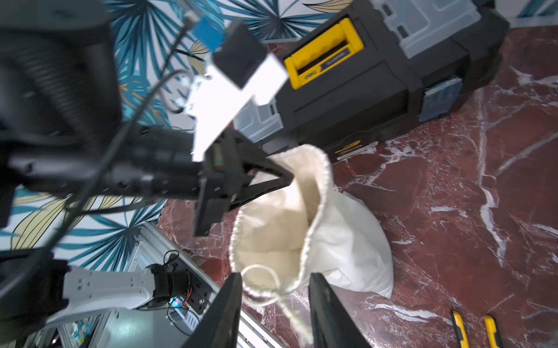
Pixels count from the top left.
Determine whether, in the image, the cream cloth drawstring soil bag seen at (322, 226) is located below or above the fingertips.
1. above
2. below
1. above
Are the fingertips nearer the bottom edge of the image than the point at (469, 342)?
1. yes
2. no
2. no
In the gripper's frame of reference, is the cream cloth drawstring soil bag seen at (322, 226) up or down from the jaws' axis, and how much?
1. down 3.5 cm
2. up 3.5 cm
1. down 3.5 cm
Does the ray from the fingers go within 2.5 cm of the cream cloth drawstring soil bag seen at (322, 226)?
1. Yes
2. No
2. No
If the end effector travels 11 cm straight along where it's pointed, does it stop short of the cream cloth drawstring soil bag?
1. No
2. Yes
1. No
